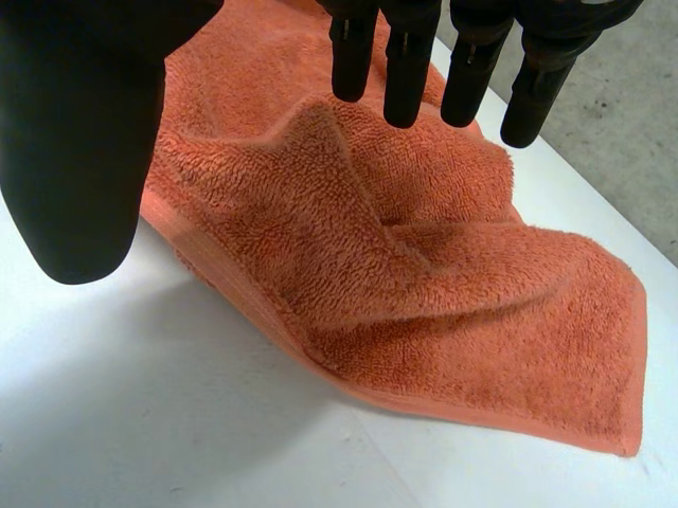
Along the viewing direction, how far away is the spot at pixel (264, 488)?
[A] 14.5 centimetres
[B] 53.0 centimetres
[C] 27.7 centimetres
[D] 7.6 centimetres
A
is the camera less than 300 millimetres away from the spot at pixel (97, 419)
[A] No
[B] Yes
B
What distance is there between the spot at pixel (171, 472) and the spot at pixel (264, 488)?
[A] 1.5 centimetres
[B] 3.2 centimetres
B
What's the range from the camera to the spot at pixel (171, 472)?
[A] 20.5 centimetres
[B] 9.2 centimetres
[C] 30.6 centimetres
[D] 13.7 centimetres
D
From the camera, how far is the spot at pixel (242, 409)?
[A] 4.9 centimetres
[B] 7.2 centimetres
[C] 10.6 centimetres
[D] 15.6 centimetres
D
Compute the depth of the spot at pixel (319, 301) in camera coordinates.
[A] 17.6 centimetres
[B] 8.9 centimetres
A
